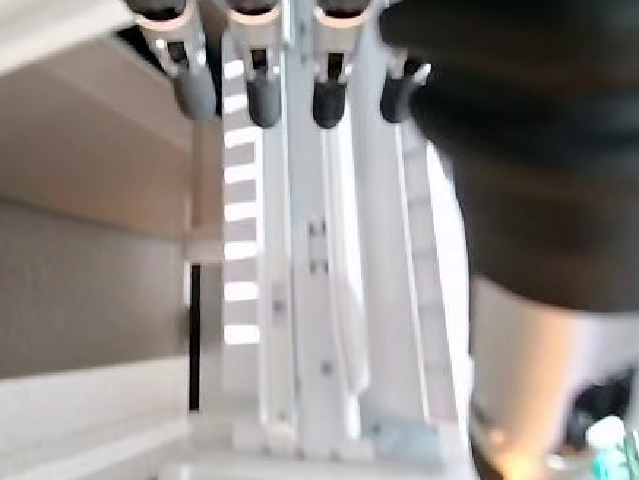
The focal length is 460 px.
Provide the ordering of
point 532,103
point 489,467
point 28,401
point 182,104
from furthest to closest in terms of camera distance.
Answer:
point 28,401 > point 182,104 > point 489,467 > point 532,103

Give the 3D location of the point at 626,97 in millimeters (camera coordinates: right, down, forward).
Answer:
(35, -16, 54)

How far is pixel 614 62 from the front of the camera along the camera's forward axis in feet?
0.170

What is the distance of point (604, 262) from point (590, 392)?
0.033 metres

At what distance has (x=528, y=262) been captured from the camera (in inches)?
2.85

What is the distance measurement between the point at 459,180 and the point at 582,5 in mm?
29

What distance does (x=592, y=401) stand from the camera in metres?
0.086

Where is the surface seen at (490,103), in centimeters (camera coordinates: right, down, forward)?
(2.3, -1.8, 6.3)

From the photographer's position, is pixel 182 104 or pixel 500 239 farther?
pixel 182 104

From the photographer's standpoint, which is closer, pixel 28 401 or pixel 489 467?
pixel 489 467

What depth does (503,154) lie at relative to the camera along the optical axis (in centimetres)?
6.3

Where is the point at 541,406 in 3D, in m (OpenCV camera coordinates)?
(0.043, 0.032, 0.089)

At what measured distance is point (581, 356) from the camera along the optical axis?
79 mm

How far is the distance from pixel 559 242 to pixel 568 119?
1.9cm

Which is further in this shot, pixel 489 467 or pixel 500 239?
pixel 489 467

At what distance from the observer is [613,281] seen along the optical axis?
0.222 ft

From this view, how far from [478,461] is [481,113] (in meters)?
0.089

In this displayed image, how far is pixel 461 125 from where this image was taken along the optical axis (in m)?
0.067

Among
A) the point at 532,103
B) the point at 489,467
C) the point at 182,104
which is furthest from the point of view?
the point at 182,104

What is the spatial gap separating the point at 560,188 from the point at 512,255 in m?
0.015

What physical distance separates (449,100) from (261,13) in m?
0.091

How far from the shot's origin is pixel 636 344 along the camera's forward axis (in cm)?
7.7

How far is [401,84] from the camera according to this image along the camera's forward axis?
159 mm
